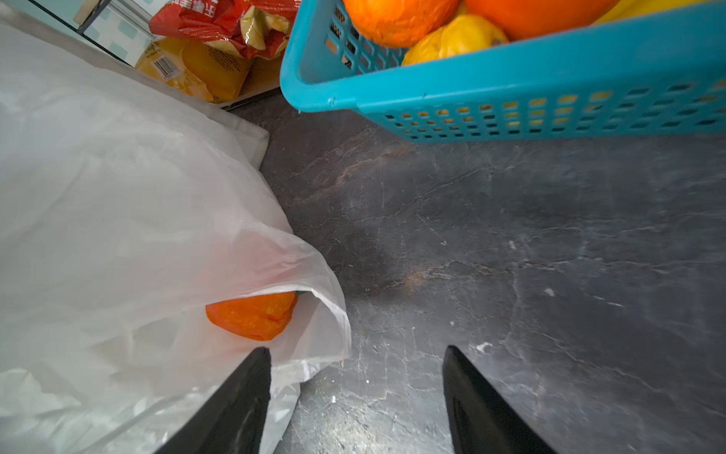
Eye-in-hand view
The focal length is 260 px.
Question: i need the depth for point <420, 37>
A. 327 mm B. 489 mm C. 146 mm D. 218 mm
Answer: C

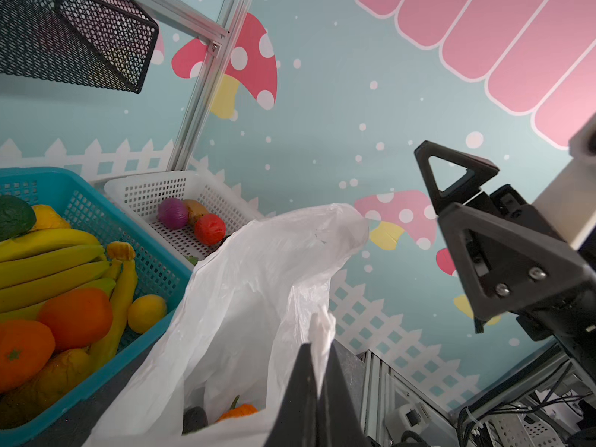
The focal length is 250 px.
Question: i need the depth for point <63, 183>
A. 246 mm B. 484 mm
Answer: B

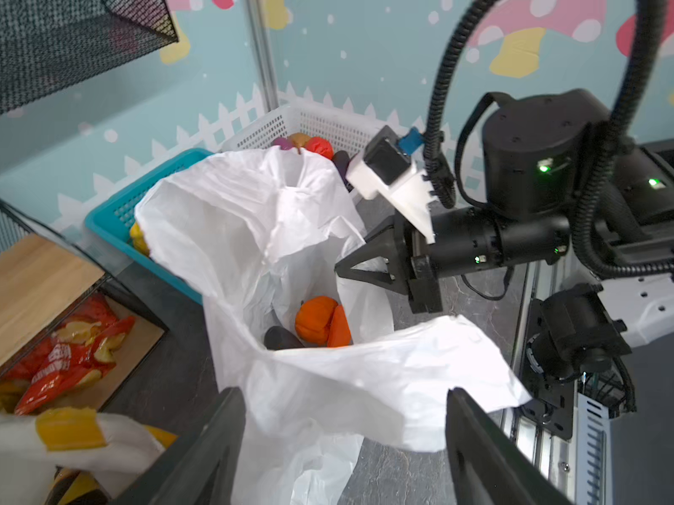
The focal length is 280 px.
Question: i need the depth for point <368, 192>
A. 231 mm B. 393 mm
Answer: A

